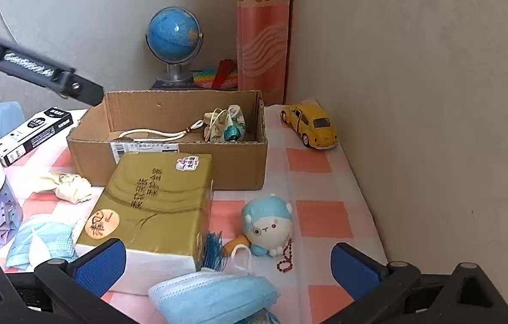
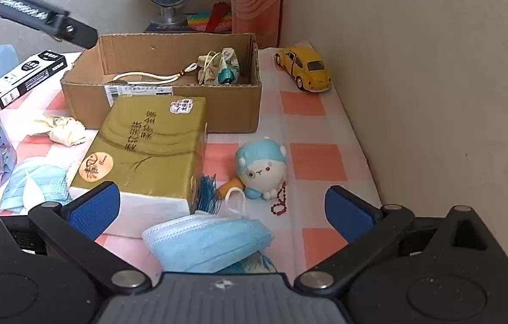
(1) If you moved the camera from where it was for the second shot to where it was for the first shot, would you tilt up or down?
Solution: Up.
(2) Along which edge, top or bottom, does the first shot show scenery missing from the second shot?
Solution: Top.
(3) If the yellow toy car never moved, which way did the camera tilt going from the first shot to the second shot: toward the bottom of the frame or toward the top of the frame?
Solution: Toward the bottom of the frame.
